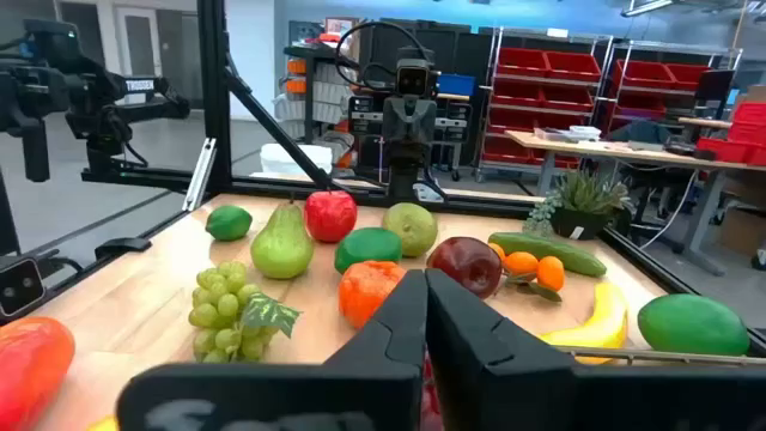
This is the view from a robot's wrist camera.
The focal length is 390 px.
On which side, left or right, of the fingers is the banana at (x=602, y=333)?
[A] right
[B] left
A
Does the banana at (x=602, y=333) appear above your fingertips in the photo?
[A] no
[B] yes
A
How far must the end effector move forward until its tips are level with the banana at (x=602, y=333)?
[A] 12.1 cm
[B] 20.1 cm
B
